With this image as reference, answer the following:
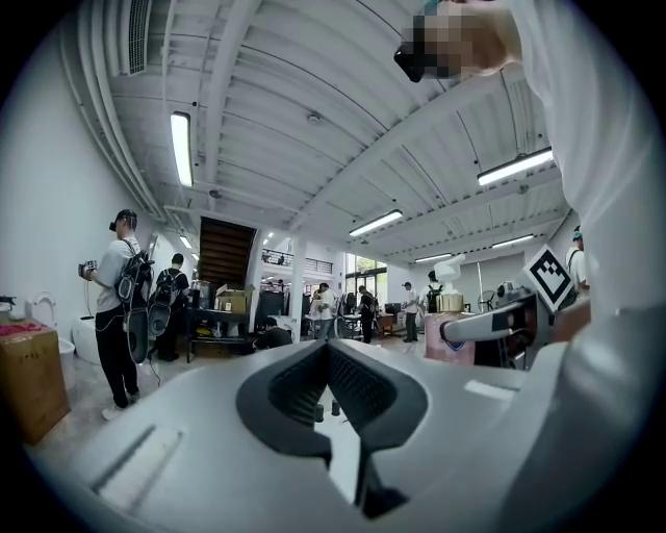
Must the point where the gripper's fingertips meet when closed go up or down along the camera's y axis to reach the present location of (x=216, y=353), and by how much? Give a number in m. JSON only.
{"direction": "down", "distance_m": 1.648}

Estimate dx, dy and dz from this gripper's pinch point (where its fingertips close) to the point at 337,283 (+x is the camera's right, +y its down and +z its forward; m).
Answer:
(0.255, 0.592, 4.927)

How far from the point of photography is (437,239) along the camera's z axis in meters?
4.09

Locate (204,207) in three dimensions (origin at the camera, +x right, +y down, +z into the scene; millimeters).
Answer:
(-2647, -1193, 2676)

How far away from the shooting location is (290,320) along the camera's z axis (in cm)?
289.7

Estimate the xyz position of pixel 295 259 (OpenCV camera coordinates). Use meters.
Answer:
(-0.829, -0.101, 3.680)

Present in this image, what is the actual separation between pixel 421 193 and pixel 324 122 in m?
1.96

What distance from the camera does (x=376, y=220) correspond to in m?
2.73

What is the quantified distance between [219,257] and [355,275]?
165.64 inches

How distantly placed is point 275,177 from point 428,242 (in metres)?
4.50

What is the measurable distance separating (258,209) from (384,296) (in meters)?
4.60

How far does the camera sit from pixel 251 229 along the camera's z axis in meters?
3.75

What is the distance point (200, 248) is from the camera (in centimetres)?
345.3

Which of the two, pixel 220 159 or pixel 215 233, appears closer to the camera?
pixel 220 159

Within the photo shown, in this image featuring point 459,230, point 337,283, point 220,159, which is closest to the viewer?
point 220,159

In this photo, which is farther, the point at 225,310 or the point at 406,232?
the point at 406,232

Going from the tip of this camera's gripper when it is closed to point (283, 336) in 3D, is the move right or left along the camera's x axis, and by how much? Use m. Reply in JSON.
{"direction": "left", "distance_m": 0.684}

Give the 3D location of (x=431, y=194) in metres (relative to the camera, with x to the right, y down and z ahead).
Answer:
(1.778, -1.222, 2.311)

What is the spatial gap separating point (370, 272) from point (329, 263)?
1.44 metres

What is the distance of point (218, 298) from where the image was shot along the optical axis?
2.54 m

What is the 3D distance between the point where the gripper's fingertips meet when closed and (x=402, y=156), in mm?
2357

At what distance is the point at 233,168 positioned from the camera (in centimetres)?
192.1

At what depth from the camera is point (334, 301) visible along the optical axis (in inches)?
130.46

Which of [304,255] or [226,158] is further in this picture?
[304,255]

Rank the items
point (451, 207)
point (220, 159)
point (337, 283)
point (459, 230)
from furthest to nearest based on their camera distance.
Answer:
point (337, 283) → point (459, 230) → point (451, 207) → point (220, 159)

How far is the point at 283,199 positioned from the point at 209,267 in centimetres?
322.5

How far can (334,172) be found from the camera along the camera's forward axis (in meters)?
2.10
